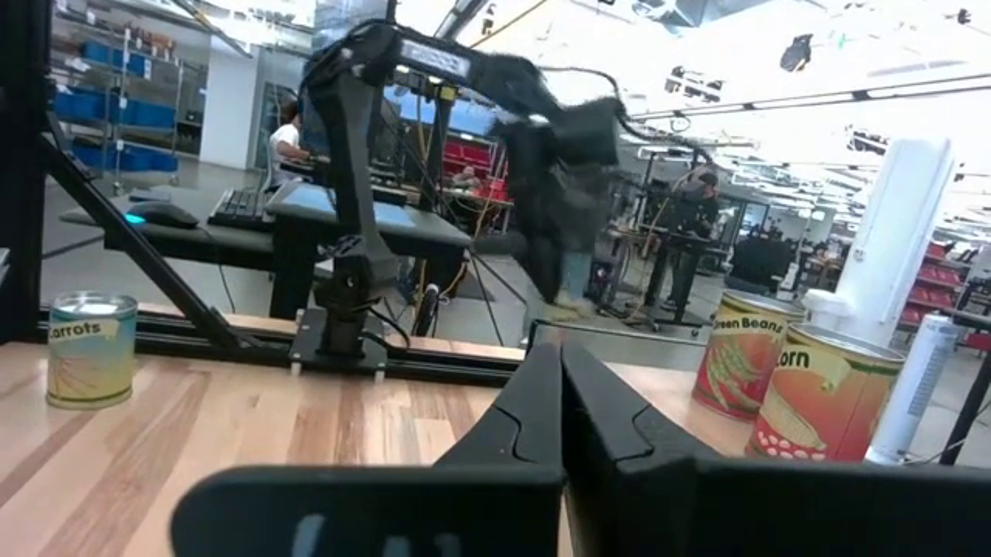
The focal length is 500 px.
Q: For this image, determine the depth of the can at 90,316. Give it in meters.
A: about 0.48 m
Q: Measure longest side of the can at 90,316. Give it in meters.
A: about 0.12 m
